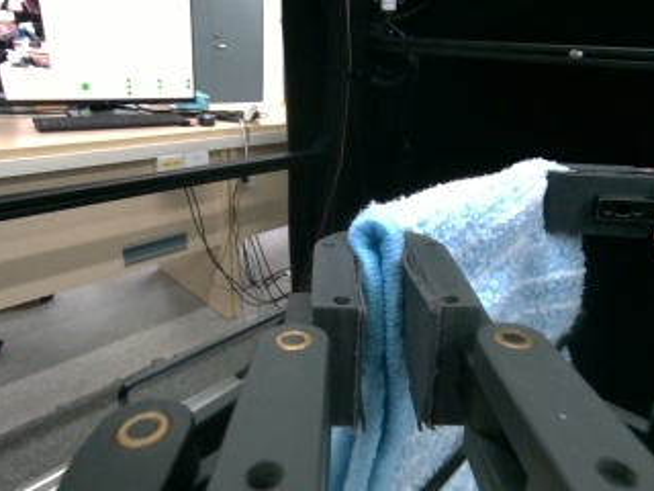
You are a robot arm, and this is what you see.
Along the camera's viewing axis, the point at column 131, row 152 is 123.8 cm out.
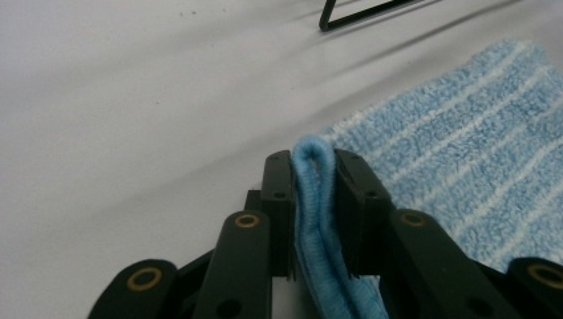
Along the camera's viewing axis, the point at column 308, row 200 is 9.0 cm out.
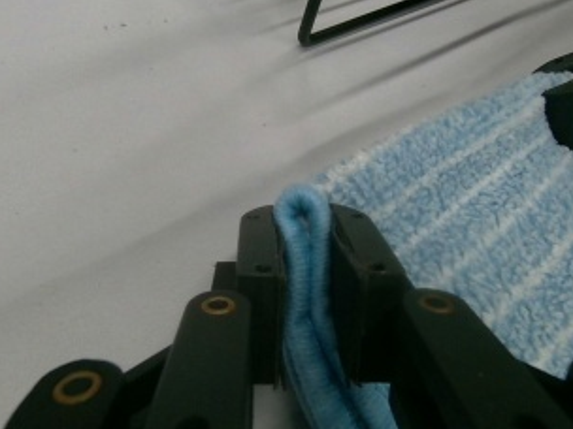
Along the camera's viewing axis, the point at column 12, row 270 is 9.9 cm out.
